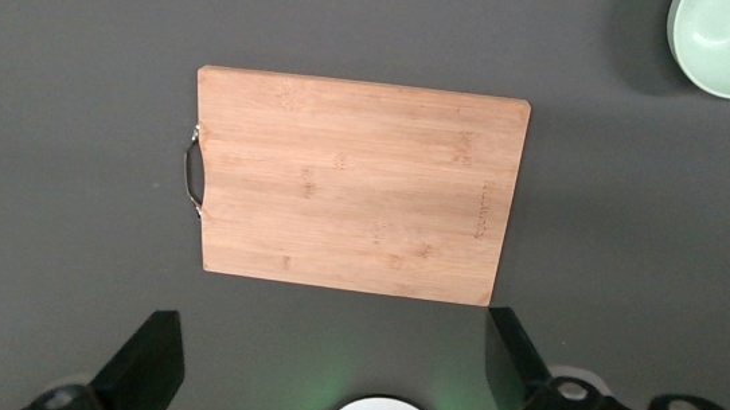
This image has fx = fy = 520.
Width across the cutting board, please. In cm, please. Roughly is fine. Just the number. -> 33
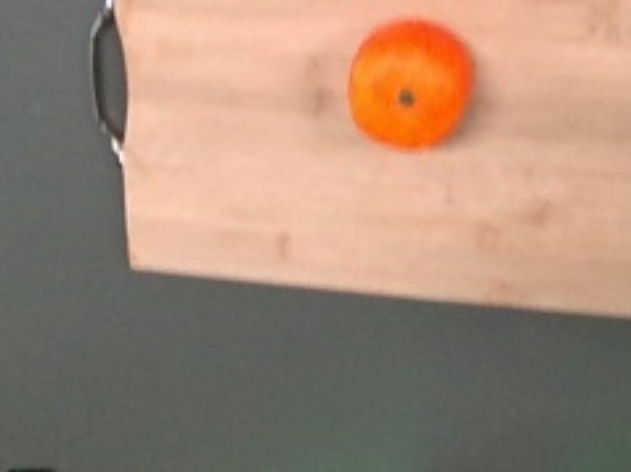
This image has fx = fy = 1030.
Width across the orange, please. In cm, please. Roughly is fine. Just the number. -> 6
